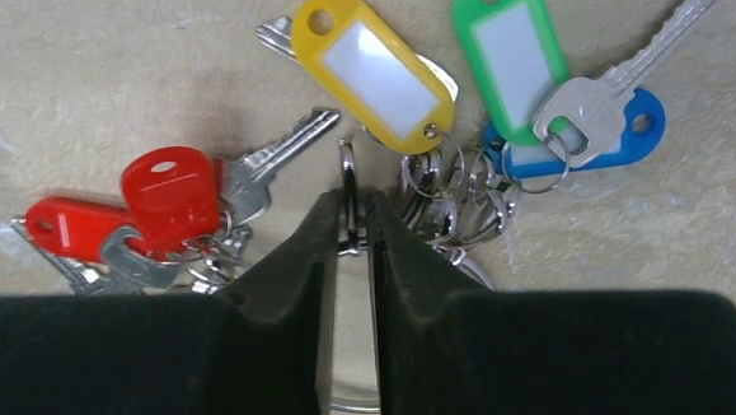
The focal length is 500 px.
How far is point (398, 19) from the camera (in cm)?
12.6
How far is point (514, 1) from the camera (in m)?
0.120
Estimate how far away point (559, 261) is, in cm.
16.2
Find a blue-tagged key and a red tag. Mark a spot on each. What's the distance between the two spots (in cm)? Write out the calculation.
Blue-tagged key: at (526, 161), depth ≈ 14.0 cm
Red tag: at (168, 185), depth ≈ 12.8 cm
Offset across the image ≈ 9.6 cm
Depth offset = 14.0 - 12.8 = 1.2 cm
Total distance = √(offset across the image² + depth offset²) = √(9.6² + 1.2²) = 9.7 cm
